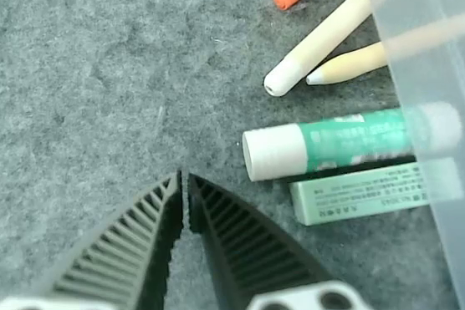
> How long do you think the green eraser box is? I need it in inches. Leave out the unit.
1.9
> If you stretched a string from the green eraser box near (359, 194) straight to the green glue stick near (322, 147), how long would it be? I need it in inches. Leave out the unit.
0.8
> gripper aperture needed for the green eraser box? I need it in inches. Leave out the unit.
0.6
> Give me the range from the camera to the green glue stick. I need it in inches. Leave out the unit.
5.4
